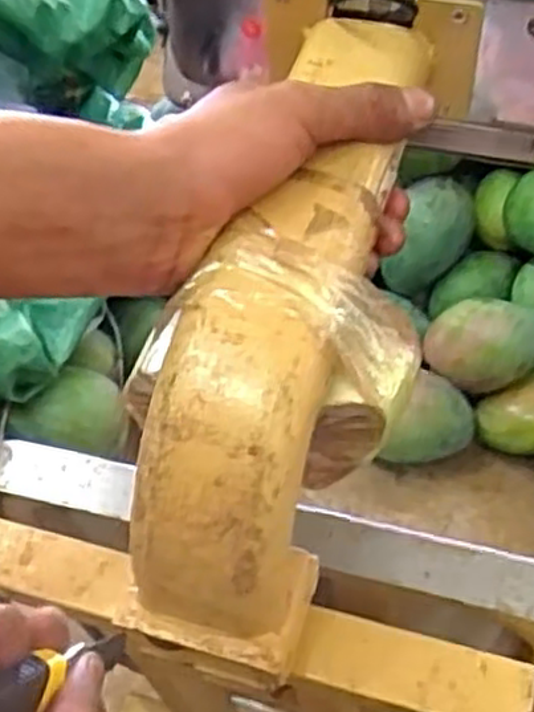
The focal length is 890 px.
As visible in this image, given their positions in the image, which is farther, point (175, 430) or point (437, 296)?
point (437, 296)

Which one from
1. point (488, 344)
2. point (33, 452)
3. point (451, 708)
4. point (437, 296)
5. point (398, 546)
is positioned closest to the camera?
point (451, 708)

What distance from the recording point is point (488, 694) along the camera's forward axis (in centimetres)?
34.6

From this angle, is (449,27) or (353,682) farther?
(449,27)

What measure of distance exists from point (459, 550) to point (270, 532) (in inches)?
4.39

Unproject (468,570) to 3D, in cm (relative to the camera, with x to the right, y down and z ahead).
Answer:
(8.4, 8.9, 37.2)

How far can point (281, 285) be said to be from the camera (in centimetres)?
32.3

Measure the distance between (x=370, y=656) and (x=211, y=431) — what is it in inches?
4.94

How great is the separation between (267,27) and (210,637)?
0.282 metres

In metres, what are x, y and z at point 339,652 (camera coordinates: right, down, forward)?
(0.029, 0.120, 0.360)

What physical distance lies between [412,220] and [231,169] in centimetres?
74.5

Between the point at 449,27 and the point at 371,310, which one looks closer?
the point at 371,310

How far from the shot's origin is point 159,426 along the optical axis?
310mm

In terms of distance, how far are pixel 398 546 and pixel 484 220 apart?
0.789 m

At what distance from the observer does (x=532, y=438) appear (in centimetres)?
94.0

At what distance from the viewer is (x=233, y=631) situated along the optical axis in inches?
13.01

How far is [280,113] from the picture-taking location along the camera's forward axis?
1.120ft

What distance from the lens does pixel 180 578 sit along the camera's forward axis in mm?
319

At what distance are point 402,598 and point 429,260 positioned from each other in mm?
732

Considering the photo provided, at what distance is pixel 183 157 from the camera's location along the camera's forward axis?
32.3cm

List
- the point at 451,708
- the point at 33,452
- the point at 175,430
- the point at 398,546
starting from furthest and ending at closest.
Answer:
the point at 33,452 > the point at 398,546 > the point at 451,708 > the point at 175,430

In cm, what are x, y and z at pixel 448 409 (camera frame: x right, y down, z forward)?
(18.4, 5.4, 90.7)

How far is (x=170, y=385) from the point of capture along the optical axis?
1.024ft
